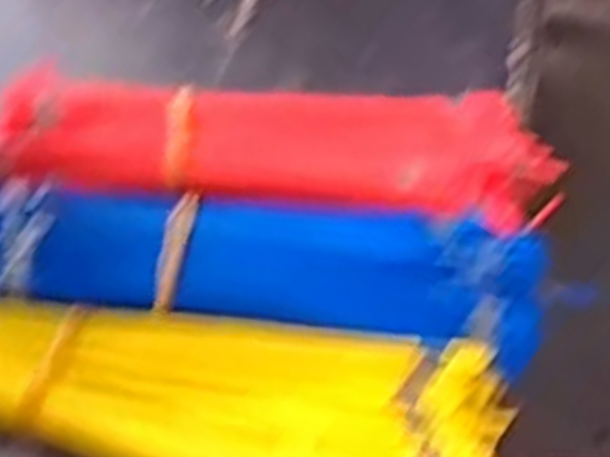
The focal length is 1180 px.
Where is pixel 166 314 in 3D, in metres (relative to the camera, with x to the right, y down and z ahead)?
(-0.055, 0.034, 0.480)

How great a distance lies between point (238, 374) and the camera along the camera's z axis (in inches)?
18.24

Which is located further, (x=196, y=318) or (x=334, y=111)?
(x=334, y=111)

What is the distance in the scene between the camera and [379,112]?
0.55m

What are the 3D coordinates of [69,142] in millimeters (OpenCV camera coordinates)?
(-106, -39, 545)

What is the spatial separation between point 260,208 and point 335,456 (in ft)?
0.40

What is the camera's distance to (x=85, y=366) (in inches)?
18.45

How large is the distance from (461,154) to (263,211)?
3.66 inches

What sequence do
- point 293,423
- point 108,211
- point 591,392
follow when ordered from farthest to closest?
1. point 591,392
2. point 108,211
3. point 293,423

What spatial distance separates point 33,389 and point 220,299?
0.08 meters

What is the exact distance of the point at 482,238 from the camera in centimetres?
49.1

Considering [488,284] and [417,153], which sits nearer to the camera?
[488,284]

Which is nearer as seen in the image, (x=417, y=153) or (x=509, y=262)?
(x=509, y=262)

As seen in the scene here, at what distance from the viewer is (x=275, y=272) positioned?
49.0cm

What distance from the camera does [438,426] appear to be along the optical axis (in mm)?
453

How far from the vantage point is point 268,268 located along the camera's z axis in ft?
1.61

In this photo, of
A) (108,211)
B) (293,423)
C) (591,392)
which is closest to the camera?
(293,423)

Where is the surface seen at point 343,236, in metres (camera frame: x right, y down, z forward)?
(0.017, 0.003, 0.501)

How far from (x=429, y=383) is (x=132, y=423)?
0.377ft

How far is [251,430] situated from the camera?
450mm

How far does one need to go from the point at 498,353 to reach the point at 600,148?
841 millimetres

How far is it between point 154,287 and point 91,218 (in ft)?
0.16

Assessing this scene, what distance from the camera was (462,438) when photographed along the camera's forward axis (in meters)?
0.45
